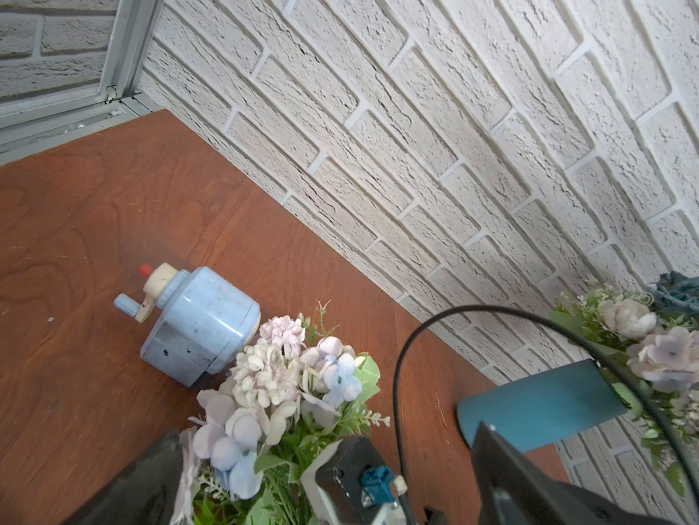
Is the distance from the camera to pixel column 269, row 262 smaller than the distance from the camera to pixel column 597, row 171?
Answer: yes
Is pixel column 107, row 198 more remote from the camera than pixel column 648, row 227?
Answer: no
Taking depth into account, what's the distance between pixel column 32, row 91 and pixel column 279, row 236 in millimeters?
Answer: 336 millimetres
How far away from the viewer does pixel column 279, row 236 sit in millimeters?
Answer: 469 millimetres
